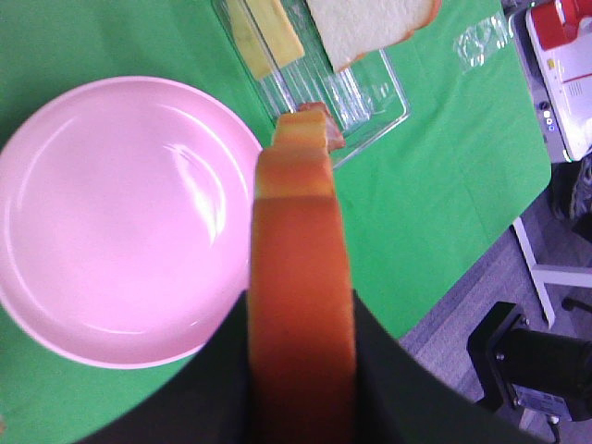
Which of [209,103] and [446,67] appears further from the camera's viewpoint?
[446,67]

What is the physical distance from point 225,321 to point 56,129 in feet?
0.877

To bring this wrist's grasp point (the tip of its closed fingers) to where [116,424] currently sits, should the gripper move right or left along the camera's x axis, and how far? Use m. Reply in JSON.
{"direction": "left", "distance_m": 0.025}

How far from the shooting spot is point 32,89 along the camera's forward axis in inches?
12.44

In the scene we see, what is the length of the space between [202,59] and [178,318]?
0.214 m

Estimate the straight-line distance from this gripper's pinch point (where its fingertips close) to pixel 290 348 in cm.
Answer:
4.4

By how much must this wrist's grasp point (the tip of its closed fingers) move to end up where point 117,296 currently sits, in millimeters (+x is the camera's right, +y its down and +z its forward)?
(-128, 37, 211)

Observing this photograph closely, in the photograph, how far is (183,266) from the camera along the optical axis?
364mm

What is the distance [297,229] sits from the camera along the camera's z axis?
3.28 inches

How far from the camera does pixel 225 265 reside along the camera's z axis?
1.247 ft

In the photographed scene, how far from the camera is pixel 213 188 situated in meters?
0.380

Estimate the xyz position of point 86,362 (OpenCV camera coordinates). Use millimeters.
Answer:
(-133, 103, 295)

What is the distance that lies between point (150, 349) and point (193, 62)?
23.0cm

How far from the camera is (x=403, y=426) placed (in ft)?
0.203

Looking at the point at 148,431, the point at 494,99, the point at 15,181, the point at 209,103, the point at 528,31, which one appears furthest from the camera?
the point at 528,31

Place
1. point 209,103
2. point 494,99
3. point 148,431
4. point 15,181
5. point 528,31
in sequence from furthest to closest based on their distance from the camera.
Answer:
point 528,31, point 494,99, point 209,103, point 15,181, point 148,431

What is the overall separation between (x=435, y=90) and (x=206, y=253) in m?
0.357

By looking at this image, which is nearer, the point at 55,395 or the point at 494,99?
the point at 55,395

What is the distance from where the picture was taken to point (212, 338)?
0.091 meters

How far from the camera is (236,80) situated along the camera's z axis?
407mm

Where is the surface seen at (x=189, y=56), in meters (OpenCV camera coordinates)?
(-0.087, -0.121, 0.382)

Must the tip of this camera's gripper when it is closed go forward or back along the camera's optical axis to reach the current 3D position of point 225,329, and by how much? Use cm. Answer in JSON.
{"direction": "back", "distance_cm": 2.6}

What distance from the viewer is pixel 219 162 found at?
38.2cm

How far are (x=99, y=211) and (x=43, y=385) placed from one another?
0.398 feet

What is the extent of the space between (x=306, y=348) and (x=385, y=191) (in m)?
0.440

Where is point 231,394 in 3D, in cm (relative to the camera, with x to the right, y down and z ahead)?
(-1.0, 3.0, 7.2)
